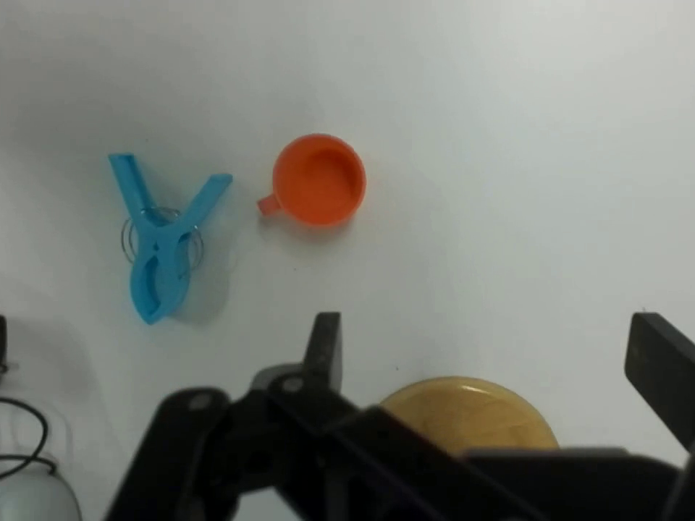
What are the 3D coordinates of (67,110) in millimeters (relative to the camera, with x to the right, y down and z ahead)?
(-194, -105, 383)

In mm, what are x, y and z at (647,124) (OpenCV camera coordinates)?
(192, -87, 330)

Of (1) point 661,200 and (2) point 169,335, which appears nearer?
(1) point 661,200

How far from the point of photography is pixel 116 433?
0.444 metres

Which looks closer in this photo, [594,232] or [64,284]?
[594,232]

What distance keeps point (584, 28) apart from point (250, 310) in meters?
0.295

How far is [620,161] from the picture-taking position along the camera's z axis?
1.106ft

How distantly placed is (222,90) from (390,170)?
12.5 cm

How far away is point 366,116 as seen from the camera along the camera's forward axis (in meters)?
0.354

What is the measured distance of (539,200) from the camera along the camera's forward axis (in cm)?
35.1

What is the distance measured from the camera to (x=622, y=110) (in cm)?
33.0

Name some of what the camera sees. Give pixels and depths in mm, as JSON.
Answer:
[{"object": "clamp", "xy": [160, 244], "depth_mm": 374}, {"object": "tabletop", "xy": [528, 202], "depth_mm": 352}, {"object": "cup", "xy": [319, 183], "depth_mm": 354}]

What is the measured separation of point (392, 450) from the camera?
88mm

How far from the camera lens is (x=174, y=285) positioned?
0.384 m

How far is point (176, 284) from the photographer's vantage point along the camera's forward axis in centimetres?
38.4

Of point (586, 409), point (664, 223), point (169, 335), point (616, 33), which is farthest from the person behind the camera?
point (169, 335)

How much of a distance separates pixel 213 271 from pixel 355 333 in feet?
0.371

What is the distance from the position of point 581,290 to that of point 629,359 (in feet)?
0.725
